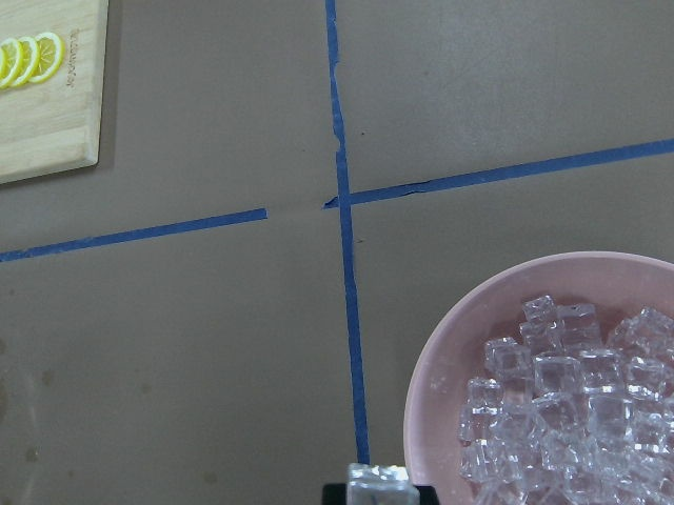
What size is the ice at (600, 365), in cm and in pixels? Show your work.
True size ~ 2.6 cm
Opposite edges: (599, 349), (602, 392)
Size in pixels = sqrt((602 - 599)**2 + (392 - 349)**2) = 43 px
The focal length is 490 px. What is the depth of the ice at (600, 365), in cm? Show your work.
Distance = focal length * true size / size in pixels = 490 * 2.6 / 43 = 29.6 cm
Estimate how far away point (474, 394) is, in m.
0.312
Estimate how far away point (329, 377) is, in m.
0.389
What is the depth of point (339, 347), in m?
0.392
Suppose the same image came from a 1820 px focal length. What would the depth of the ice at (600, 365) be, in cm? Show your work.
Distance = focal length * true size / size in pixels = 1820 * 2.6 / 43 = 110.0 cm
